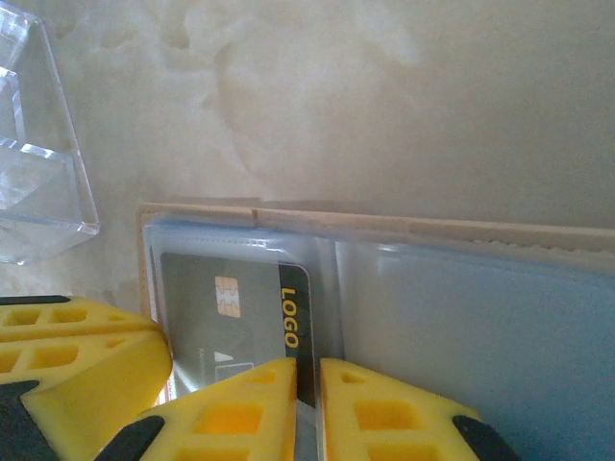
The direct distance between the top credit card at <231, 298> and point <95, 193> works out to 9.2 cm.
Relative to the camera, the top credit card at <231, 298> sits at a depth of 10.7 cm.
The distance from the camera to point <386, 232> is 8.2 cm.
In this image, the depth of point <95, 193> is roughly 15.8 cm.
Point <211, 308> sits 11.4 cm from the camera.
